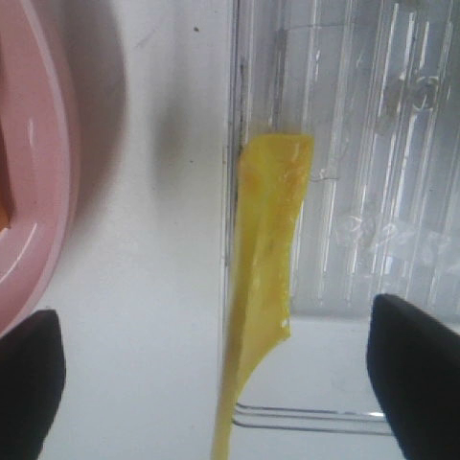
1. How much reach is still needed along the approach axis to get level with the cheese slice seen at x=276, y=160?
Approx. 65 millimetres
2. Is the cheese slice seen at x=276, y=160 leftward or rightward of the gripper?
Right
